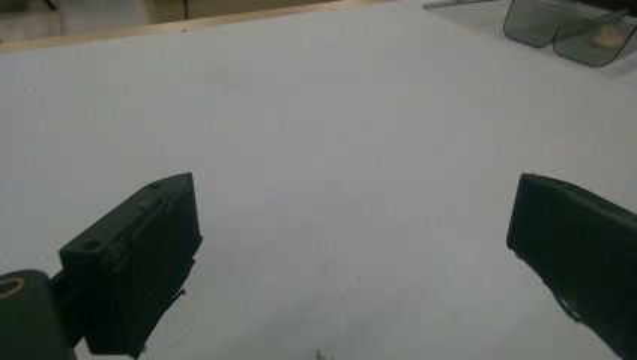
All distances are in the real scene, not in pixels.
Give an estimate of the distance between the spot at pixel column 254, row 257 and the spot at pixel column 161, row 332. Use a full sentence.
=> A string stretched from the spot at pixel column 254, row 257 to the spot at pixel column 161, row 332 would measure 1.8 inches.
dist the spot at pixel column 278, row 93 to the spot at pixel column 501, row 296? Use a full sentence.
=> From the spot at pixel column 278, row 93 to the spot at pixel column 501, row 296 it is 8.3 inches.
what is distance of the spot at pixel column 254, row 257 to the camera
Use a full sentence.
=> Seen from the camera, the spot at pixel column 254, row 257 lies at a depth of 5.9 inches.
